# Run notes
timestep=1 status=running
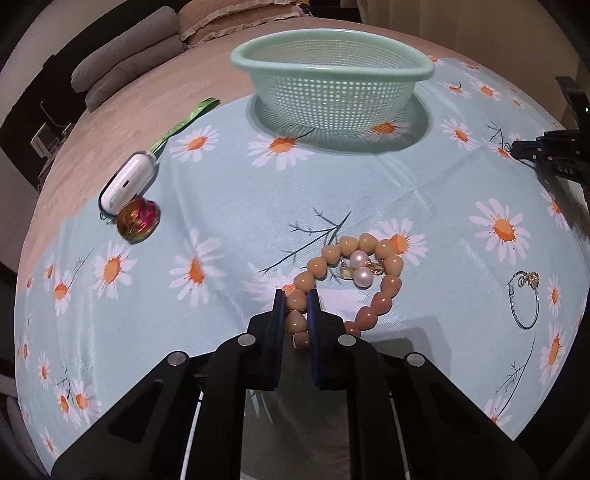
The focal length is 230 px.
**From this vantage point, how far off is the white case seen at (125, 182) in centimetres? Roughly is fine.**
18cm

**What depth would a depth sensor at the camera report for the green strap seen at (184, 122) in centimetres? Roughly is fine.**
23cm

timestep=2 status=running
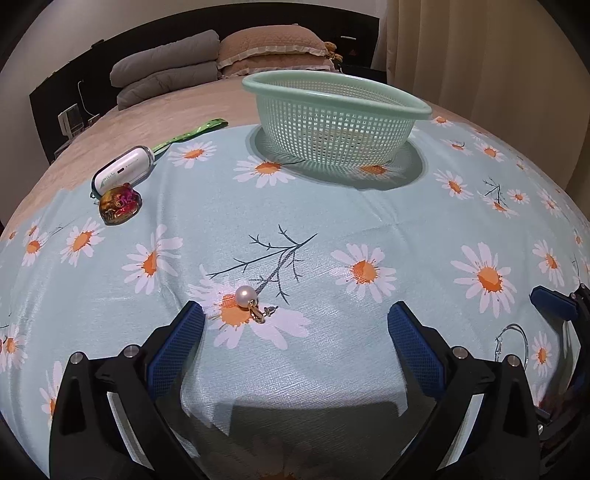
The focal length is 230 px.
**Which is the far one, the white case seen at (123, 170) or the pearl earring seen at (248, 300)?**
the white case

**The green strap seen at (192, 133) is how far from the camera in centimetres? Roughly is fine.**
26cm

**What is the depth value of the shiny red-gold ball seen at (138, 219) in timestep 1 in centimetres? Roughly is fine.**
16cm

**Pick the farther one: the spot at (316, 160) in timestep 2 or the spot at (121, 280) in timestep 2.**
the spot at (316, 160) in timestep 2

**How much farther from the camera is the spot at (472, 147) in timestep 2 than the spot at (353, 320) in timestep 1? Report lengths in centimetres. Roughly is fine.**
17cm

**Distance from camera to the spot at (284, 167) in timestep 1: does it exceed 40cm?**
no

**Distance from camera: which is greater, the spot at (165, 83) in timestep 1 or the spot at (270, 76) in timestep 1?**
the spot at (165, 83) in timestep 1

